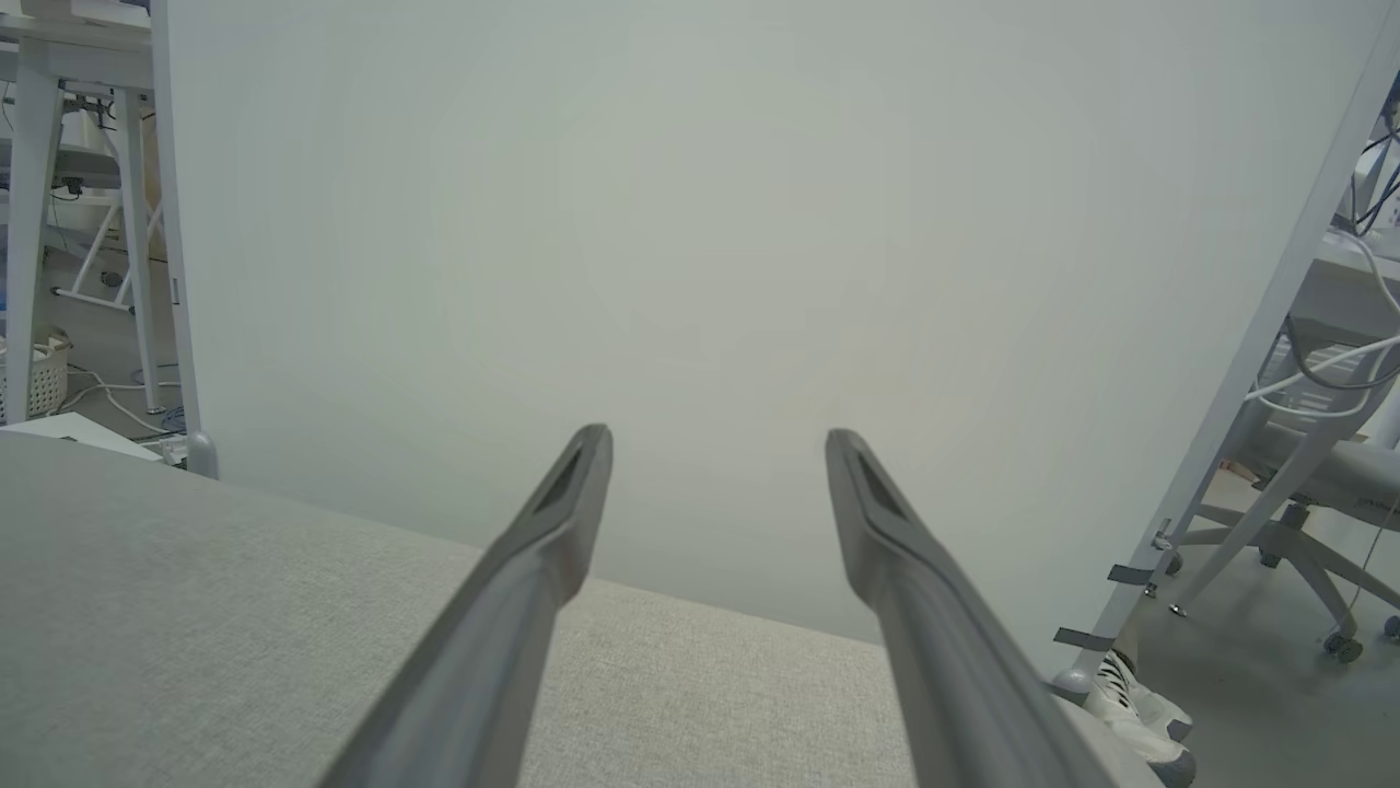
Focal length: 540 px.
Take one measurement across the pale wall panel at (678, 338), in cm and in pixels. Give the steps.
Real span ≈ 122.0 cm
Edge pixels: (191, 338), (1271, 338)
Span in pixels = 1271 − 191 = 1080 px
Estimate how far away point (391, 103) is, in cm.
55.3
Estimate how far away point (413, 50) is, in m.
0.533
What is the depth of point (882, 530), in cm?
8.0
